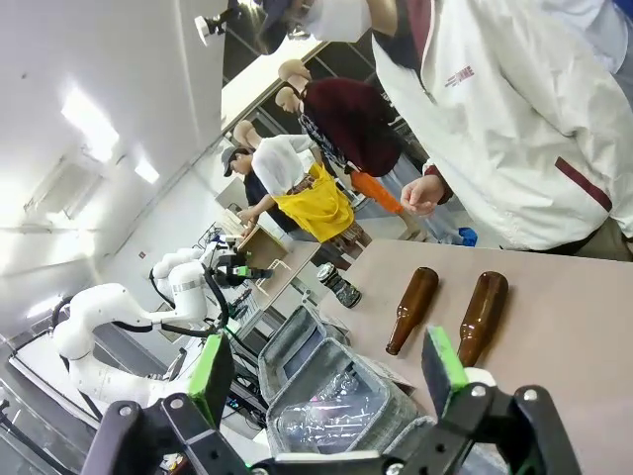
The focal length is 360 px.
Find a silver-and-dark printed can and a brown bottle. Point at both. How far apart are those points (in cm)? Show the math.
Silver-and-dark printed can: at (346, 292), depth ≈ 95.6 cm
Brown bottle: at (422, 286), depth ≈ 68.8 cm
Gap in the image plane ≈ 13.8 cm
Depth gap = 95.6 - 68.8 = 26.8 cm
Distance = √(gap in the image plane² + depth gap²) = √(13.8² + 26.8²) = 30.1 cm
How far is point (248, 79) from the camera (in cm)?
464.5
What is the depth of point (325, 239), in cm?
255.2
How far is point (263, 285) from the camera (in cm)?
253.2
